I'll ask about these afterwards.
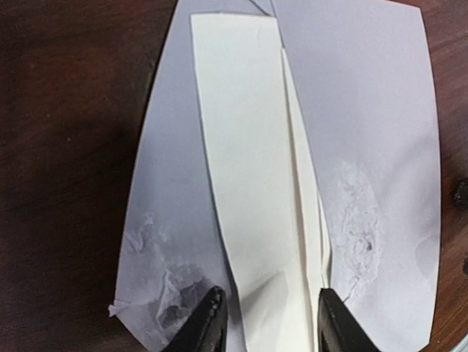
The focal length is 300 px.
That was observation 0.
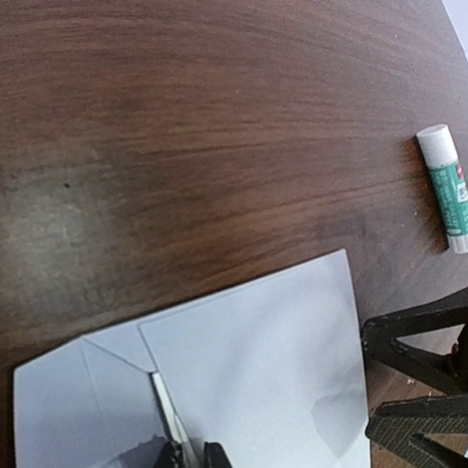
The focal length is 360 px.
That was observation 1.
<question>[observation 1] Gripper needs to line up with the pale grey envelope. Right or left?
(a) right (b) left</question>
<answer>(b)</answer>
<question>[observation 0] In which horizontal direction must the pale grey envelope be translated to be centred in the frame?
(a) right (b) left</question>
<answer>(b)</answer>
